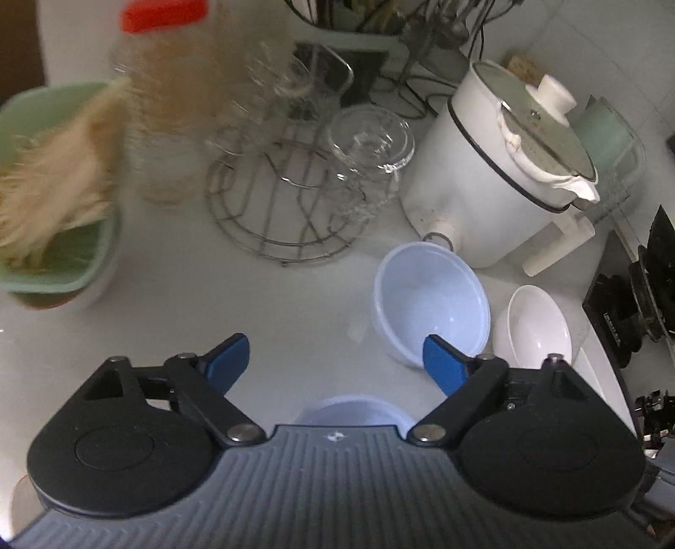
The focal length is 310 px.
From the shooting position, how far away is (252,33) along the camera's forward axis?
24.8cm

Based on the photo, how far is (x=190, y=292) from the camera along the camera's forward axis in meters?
0.244

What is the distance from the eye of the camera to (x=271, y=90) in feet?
0.762

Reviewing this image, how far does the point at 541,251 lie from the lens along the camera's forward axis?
336 mm

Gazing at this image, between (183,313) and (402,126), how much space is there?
0.220 m

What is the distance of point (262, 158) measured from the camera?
13.01 inches

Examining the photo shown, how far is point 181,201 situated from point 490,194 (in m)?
0.288

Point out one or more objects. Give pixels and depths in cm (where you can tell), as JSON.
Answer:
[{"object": "pale blue bowl", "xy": [435, 308], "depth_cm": 30.7}, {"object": "red-lidded jar", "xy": [165, 63], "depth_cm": 20.0}, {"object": "white bowl", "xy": [538, 327], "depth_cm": 32.3}, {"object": "white electric pot", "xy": [498, 178], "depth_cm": 23.8}, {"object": "stove", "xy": [641, 308]}]

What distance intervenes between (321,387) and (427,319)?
0.414 feet

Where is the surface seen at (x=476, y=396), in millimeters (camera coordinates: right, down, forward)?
(38, 35, 74)

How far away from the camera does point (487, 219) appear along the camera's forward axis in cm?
27.3

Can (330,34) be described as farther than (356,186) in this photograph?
Yes

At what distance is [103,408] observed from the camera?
5.6cm

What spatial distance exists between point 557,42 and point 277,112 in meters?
0.942

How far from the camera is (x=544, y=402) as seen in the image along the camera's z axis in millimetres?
63

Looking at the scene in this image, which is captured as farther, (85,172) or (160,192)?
(160,192)

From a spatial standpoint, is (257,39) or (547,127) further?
(257,39)

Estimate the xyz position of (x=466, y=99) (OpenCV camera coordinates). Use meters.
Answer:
(0.117, -0.150, 0.241)
